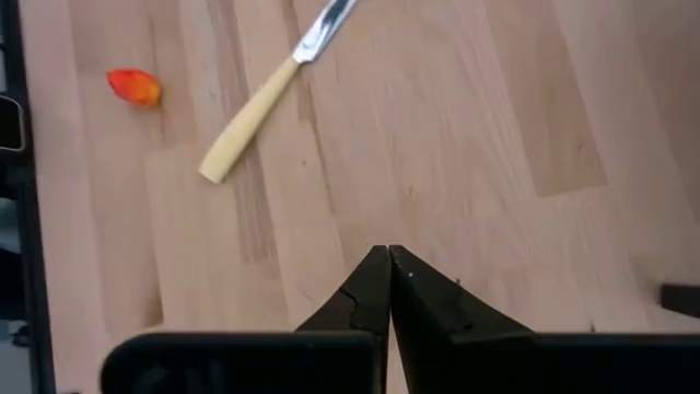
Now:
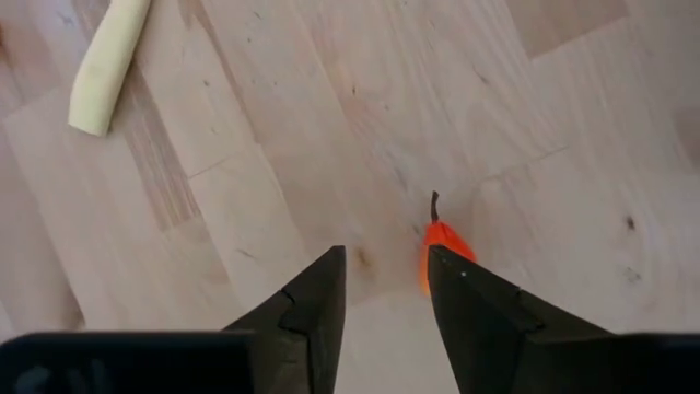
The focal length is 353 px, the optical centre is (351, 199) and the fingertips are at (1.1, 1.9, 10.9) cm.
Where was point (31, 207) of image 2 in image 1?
[146, 224]
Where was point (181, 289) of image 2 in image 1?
[247, 311]
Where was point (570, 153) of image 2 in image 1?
[556, 269]
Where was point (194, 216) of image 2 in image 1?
[271, 256]
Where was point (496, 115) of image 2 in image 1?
[507, 230]
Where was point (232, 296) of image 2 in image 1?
[287, 324]
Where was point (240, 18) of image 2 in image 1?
[339, 123]
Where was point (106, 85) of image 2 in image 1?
[235, 151]
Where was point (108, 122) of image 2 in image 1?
[225, 175]
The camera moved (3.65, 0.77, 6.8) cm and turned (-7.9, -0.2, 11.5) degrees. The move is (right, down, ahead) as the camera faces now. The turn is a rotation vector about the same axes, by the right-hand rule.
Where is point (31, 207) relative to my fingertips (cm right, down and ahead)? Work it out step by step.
Match in image 1: (146, 224)
Lens distortion: small
With the camera's turn undone = (146, 224) rotated by (7.9, 0.2, -11.5) degrees = (153, 215)
Disparity in x = 153 - 31 = 122 px
Pixels from centre = 153 - 351 = -198 px
Depth = (focal length × move right - pixels from centre × move ahead) / disparity = (353 × 3.65 - (-198) × 6.8) / 122 = (1288.45 - (-1346.4)) / 122 = 2634.85 / 122 = 21.6 cm
Right of the camera ≈ -19.9 cm
Down from the camera ≈ 0.5 cm
Offset = (right, down, depth) - fingertips = (-19.9, 0.5, 21.6) - (1.1, 1.9, 10.9) = (-21.0, -1.4, 10.7) cm
If I closed now, would that point be between the fingertips? no
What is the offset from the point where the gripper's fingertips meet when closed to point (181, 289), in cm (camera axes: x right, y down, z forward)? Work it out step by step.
Match in image 1: (247, 311)
Lens distortion: small
With the camera's turn undone = (247, 311) rotated by (7.9, 0.2, -11.5) degrees = (271, 277)
Disparity in x = 271 - 181 = 90 px
Pixels from centre = 271 - 351 = -80 px
Depth = (focal length × move right - pixels from centre × move ahead) / disparity = (353 × 3.65 - (-80) × 6.8) / 90 = (1288.45 - (-544)) / 90 = 1832.45 / 90 = 20.4 cm
Right of the camera = (x - centre x) × depth / focal length = (181 - 351) × 20.4 / 353 = -9.8 cm
Down from the camera = (y - centre y) × depth / focal length = (289 - 199) × 20.4 / 353 = 5.2 cm
Offset = (right, down, depth) - fingertips = (-9.8, 5.2, 20.4) - (1.1, 1.9, 10.9) = (-10.9, 3.3, 9.5) cm
If I closed now, would that point be between the fingertips? no
